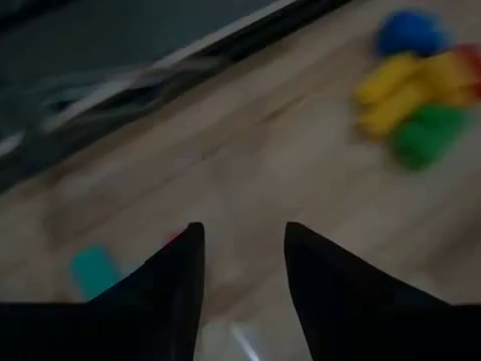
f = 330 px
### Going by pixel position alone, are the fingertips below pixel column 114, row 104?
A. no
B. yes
B. yes

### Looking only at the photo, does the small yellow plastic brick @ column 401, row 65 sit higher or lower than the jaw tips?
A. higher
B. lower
A. higher

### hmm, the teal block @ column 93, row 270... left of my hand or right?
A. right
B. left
B. left

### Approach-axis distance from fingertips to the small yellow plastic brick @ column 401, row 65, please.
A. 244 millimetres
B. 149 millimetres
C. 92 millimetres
A. 244 millimetres

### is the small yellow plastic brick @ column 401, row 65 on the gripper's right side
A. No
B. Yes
B. Yes

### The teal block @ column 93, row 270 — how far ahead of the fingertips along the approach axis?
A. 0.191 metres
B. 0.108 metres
B. 0.108 metres

